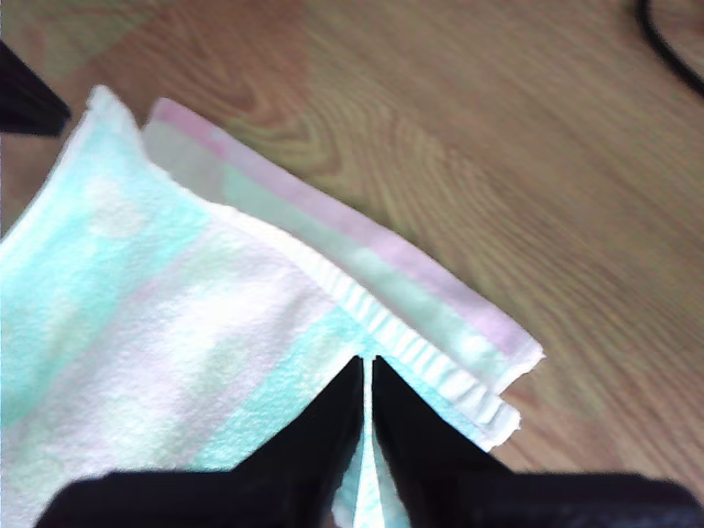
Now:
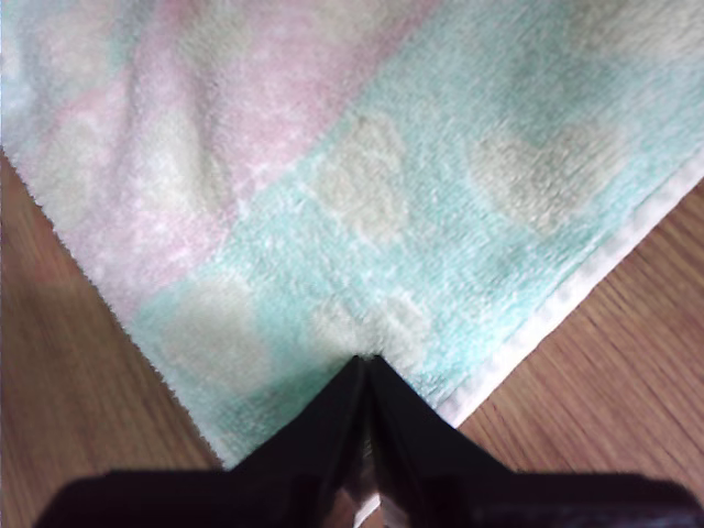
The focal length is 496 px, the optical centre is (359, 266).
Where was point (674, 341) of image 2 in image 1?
out of view
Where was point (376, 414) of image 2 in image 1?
on the gripper
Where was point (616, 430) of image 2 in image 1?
out of view
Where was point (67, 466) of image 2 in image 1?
out of view
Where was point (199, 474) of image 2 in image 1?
on the gripper
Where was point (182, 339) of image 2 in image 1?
out of view
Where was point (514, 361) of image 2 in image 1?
out of view
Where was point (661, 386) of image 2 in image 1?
out of view
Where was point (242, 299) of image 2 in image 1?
out of view
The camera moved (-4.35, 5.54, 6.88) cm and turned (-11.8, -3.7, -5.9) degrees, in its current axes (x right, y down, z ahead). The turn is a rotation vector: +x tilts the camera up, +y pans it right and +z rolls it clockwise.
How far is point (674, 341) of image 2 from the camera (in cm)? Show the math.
In image 1: out of view, so can't triangulate
Depth by eye ≈ 11.7 cm
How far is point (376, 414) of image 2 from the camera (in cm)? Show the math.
In image 1: it moves with the camera, so can't triangulate
Depth by eye ≈ 10.9 cm
